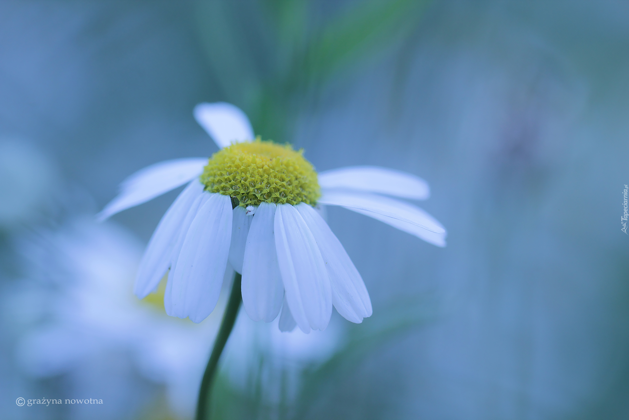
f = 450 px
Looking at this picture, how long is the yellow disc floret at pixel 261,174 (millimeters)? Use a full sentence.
Lengthwise, the yellow disc floret at pixel 261,174 comes in at around 13 mm.

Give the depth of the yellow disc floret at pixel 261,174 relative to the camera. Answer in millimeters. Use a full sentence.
The camera's distance to the yellow disc floret at pixel 261,174 comes out to 50 mm.

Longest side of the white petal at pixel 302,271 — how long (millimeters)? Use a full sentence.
Physically, the white petal at pixel 302,271 is about 12 mm in length.

